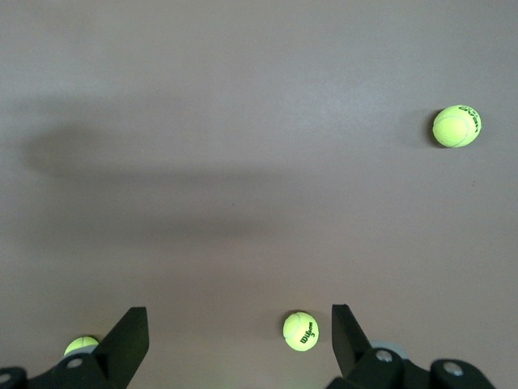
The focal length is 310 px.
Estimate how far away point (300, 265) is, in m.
0.613
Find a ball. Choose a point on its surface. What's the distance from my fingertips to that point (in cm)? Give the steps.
Where the fingertips would meet: pixel (240, 309), depth ≈ 16.4 cm
Ball: pixel (457, 125), depth ≈ 48.2 cm
Forward = object depth - fingertip depth = 48.2 - 16.4 = 31.8 cm
Right of the fingertips ≈ 31.7 cm
Down from the fingertips ≈ -16.9 cm
Total distance = √(forward² + right² + down²) = √(31.8² + 31.7² + (-16.9)²) = 48.0 cm
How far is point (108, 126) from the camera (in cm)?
59.1
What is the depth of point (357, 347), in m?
0.114
